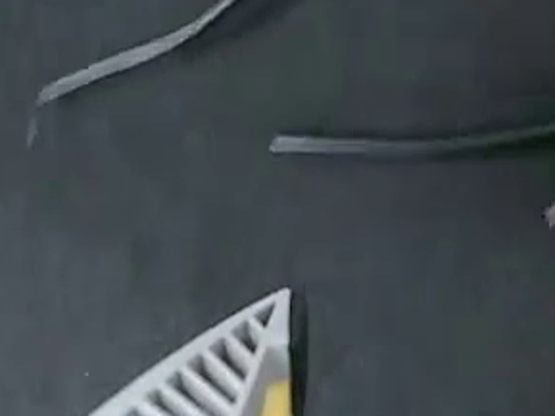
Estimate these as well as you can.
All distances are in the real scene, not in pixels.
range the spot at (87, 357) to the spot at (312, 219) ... 6.3 cm
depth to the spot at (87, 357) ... 21.1 cm
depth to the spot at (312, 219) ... 20.0 cm
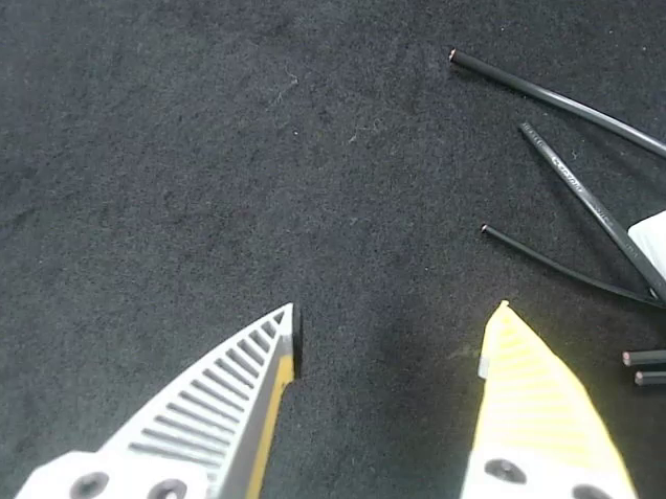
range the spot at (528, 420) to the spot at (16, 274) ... 18.3 cm
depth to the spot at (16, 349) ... 17.5 cm
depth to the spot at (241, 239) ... 18.4 cm
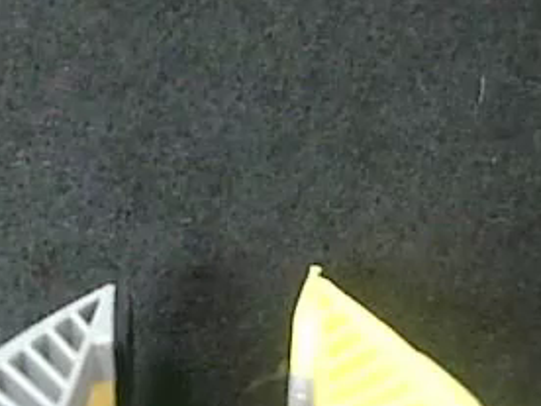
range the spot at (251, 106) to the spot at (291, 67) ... 0.9 cm
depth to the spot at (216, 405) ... 13.6 cm
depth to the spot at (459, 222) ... 14.0 cm
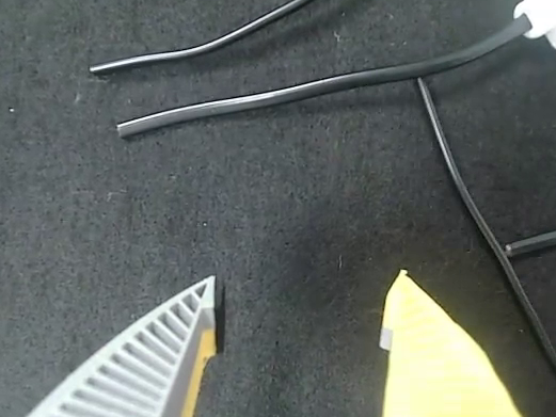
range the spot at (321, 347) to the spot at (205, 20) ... 11.5 cm
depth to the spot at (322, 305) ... 16.2 cm
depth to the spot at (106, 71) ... 15.8 cm
